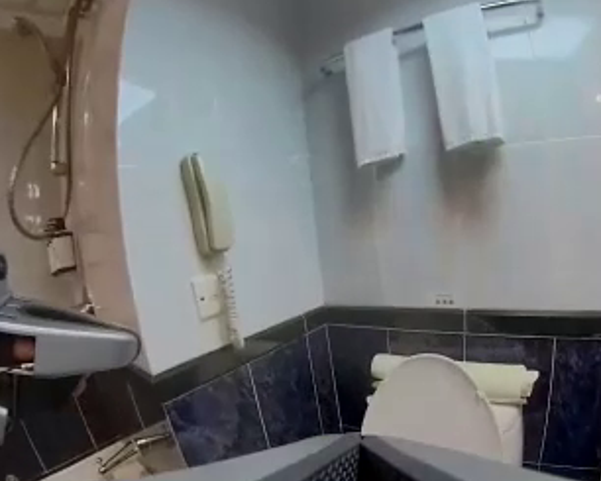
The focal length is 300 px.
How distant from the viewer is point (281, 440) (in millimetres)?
755

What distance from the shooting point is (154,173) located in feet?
1.97

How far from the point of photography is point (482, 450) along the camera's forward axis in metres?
0.44

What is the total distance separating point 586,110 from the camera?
18.02 inches

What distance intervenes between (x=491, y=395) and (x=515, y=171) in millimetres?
539

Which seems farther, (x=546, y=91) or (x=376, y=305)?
(x=376, y=305)

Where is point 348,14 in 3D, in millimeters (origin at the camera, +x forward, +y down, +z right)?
(842, -721, 121)

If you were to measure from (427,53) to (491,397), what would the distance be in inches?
35.32

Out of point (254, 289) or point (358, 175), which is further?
point (358, 175)

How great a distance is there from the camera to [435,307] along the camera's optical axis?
0.72 m

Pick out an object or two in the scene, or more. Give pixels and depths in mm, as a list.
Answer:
- lid (425, 405): 552 mm

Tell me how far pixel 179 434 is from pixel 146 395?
0.12m

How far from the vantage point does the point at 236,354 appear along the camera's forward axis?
695mm

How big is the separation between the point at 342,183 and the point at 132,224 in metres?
0.57

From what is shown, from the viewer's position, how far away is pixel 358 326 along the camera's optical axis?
0.89 m

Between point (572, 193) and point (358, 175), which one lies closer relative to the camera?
point (572, 193)

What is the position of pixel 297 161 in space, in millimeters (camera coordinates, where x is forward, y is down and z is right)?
(936, -246, -13)

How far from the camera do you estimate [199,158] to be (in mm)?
624
